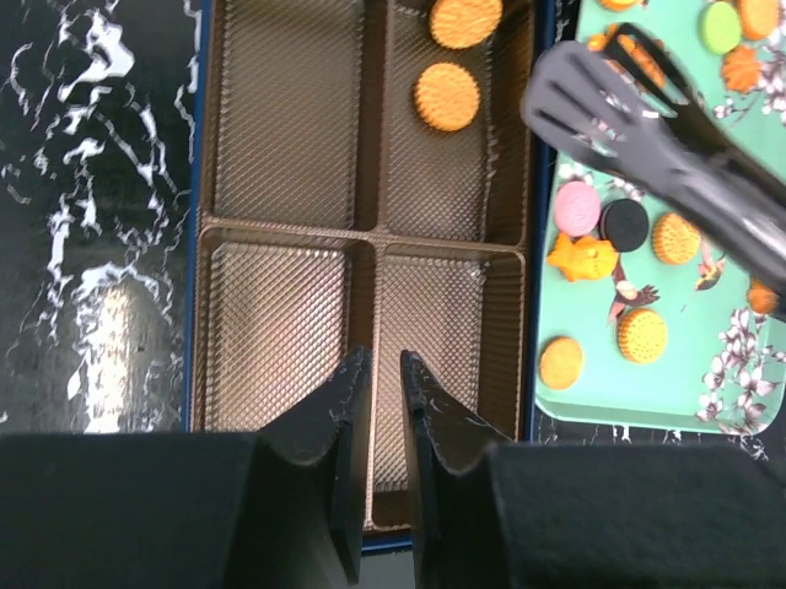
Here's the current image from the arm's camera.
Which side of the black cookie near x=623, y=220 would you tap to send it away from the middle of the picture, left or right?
left
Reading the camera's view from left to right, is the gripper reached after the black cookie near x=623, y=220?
no
